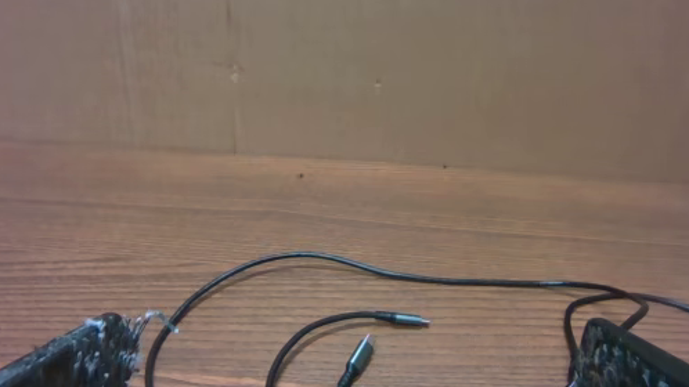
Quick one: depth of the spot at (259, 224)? 48.2 cm.
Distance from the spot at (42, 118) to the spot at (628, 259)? 76.7 cm.
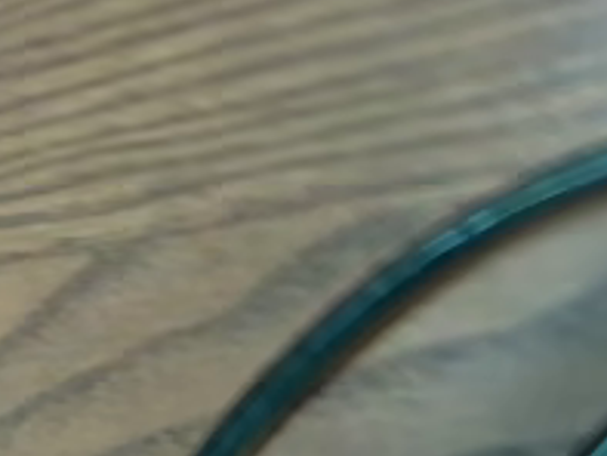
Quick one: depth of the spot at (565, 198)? 13.4 cm.
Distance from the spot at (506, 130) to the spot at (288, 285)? 3.8 cm.
